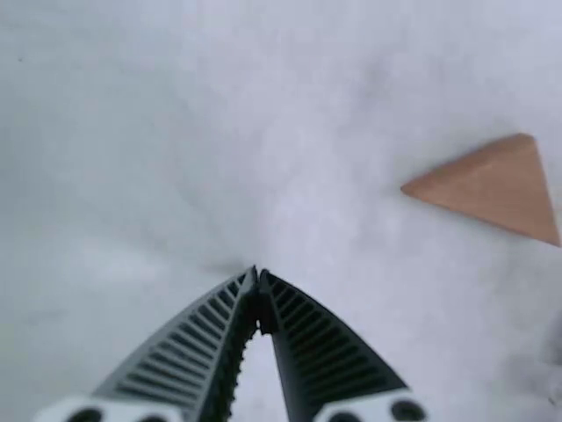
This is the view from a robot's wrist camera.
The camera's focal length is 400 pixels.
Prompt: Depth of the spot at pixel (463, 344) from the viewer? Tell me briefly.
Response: It's about 0.14 metres away.

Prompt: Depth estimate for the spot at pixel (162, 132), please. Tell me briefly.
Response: It's 0.11 metres away.

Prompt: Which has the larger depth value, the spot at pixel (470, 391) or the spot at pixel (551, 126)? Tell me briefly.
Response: The spot at pixel (470, 391) lies farther out.

